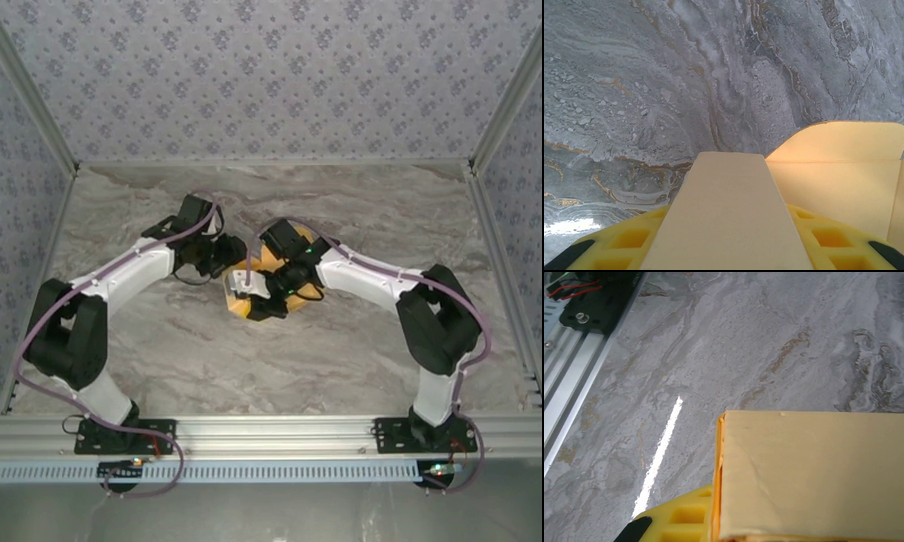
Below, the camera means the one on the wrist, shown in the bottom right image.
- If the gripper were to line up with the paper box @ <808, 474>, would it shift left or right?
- Going by the photo, right.
